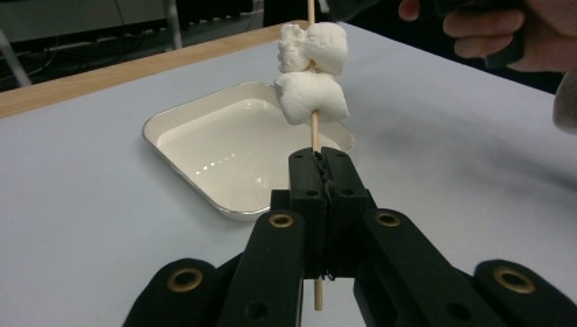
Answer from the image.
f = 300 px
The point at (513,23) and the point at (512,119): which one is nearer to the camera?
The point at (513,23).
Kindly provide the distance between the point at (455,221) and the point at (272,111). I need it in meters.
0.204m.
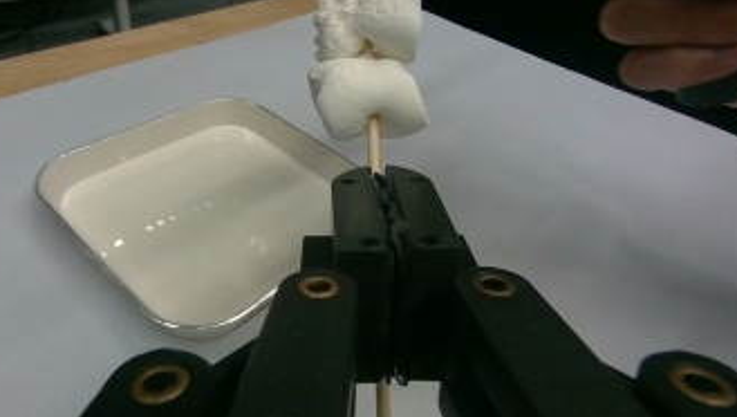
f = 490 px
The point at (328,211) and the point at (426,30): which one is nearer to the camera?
The point at (328,211).
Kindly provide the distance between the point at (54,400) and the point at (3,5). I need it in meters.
2.143m.
